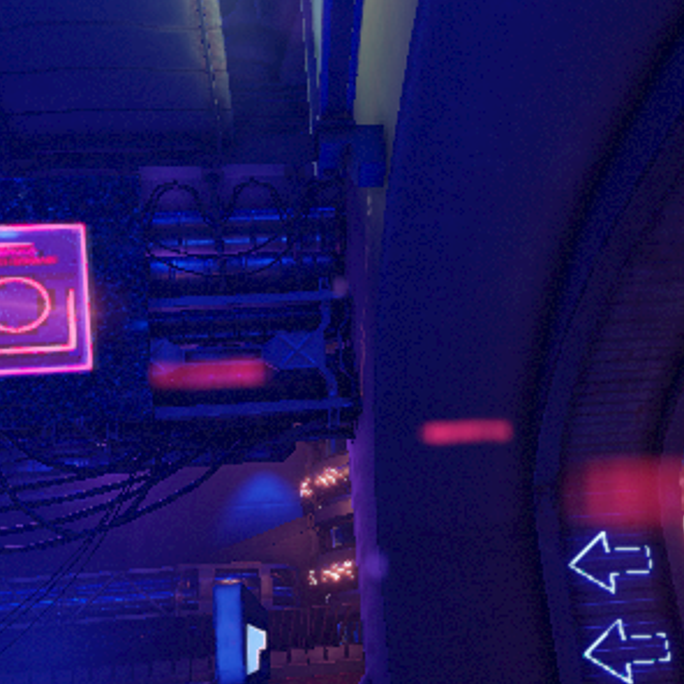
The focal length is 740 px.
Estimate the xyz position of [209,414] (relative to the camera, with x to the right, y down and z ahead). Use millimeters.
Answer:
(-2368, 1356, 13214)

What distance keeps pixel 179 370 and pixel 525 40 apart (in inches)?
343

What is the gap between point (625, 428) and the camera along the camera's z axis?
11984 mm

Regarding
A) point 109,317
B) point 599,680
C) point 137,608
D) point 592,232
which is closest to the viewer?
point 592,232

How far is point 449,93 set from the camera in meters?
7.86

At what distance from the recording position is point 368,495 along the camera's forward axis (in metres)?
13.0

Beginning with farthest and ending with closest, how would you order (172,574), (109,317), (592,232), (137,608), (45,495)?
(45,495), (172,574), (137,608), (109,317), (592,232)

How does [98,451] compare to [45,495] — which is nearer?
[98,451]

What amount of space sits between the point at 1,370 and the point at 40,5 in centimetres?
583

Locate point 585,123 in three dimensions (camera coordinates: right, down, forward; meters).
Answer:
(2.72, -2.38, 8.42)

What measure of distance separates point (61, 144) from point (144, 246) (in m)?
2.28

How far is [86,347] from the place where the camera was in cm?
1312

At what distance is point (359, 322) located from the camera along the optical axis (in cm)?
1315

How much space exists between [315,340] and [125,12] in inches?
238

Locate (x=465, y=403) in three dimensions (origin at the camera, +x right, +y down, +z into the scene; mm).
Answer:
(1983, 1023, 11732)

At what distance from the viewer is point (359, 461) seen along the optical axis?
14400 mm

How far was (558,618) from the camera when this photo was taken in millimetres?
11246

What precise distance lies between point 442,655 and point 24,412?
26.9 feet

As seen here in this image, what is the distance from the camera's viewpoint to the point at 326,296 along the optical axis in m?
14.3

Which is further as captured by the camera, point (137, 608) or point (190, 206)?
point (137, 608)

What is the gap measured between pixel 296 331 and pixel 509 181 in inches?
252

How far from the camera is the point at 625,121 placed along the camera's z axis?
842cm

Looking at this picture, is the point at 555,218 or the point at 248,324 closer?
the point at 555,218
